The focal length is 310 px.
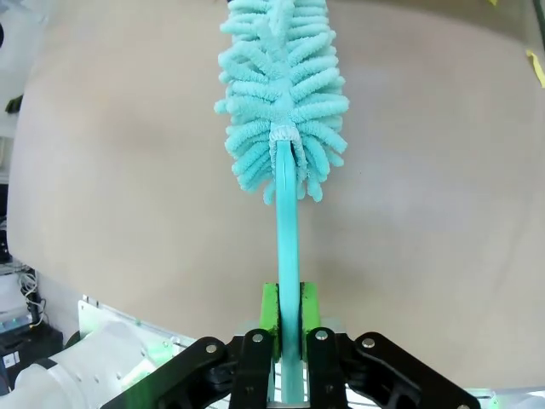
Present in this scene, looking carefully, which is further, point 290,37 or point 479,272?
point 479,272

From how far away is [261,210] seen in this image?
0.304 meters

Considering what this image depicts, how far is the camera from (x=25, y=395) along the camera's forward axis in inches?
10.83

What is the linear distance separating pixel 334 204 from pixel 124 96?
0.296 metres

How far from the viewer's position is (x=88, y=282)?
390mm

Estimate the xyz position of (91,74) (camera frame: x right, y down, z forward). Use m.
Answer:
(-0.256, -0.207, 0.382)

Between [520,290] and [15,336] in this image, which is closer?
[520,290]

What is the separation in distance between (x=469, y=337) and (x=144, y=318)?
37.0 centimetres

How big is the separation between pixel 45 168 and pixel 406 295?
0.538 m

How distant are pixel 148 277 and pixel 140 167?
13.2cm

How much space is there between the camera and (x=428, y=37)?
24.3cm

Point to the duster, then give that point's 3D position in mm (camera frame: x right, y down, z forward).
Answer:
(285,102), at (10, -50, 134)

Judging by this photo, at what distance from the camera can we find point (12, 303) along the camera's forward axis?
1513 millimetres

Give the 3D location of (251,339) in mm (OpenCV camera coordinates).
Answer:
(-4, 42, 98)

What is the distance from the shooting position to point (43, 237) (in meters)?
0.427

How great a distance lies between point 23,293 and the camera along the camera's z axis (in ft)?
5.316

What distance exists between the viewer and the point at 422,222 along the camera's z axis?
25.5 cm

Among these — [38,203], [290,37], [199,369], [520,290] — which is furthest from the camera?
[38,203]
